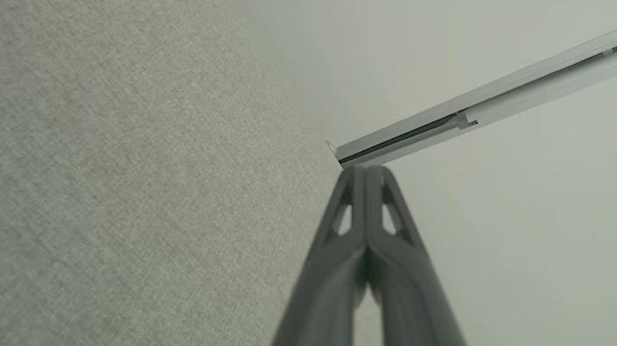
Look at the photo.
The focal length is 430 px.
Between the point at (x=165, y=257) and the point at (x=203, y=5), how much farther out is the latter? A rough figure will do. roughly 115 millimetres
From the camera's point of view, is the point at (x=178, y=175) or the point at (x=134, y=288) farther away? the point at (x=178, y=175)
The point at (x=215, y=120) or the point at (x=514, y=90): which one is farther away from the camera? the point at (x=514, y=90)
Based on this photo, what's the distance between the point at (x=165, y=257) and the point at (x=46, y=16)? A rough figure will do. roughly 123 millimetres
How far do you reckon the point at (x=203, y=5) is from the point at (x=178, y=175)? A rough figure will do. roughly 156 millimetres
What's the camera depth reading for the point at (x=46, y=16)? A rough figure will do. roughly 207 millimetres
